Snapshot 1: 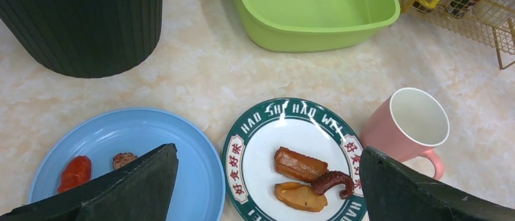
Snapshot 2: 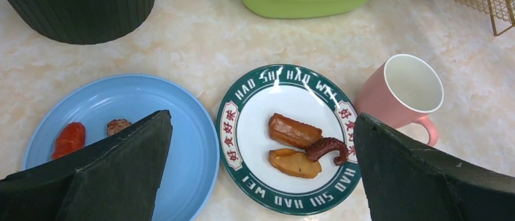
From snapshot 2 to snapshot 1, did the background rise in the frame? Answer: no
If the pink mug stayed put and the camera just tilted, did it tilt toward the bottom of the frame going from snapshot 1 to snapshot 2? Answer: yes
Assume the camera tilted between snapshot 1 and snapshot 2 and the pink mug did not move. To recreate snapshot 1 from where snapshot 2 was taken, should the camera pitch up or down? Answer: up
